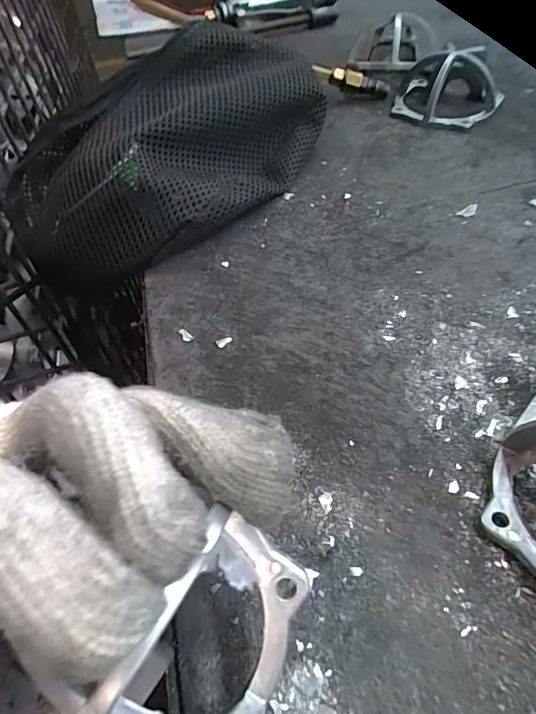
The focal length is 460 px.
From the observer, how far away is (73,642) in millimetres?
87

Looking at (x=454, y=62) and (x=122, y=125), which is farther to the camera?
(x=454, y=62)

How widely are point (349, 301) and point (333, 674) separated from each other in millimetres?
172

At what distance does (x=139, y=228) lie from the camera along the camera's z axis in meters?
0.270

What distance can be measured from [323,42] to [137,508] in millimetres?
665

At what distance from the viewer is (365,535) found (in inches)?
6.81

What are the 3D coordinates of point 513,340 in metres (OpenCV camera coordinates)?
(0.121, -0.008, 0.226)

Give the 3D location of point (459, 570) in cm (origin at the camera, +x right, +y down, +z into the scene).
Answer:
(6.8, 7.6, 16.3)

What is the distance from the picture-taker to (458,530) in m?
0.172

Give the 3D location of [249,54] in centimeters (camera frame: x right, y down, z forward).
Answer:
(-1.3, -22.6, 34.3)

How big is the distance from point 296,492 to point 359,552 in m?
0.033

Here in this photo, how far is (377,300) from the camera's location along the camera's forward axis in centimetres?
25.3

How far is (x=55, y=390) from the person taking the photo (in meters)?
0.121

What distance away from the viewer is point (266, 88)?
0.335 m

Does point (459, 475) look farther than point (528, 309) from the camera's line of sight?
No

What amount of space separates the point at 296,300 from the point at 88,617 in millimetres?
193

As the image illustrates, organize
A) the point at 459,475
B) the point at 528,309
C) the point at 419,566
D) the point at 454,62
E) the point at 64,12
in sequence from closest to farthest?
1. the point at 419,566
2. the point at 459,475
3. the point at 528,309
4. the point at 454,62
5. the point at 64,12

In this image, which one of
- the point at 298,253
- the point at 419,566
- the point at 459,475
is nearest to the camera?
the point at 419,566

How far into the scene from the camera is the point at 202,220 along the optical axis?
0.271 m

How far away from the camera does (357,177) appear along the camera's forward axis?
13.11 inches

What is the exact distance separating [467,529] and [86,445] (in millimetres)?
140

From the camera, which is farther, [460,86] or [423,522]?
[460,86]
